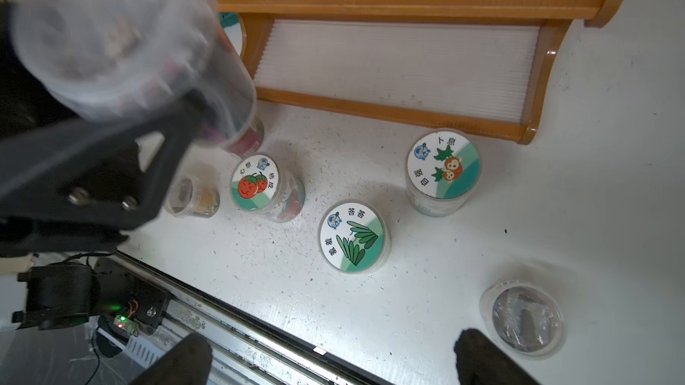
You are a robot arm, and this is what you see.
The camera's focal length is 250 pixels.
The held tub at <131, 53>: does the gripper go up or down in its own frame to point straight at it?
up
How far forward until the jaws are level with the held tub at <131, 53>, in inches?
1.6
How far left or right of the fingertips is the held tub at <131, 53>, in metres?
0.071 left
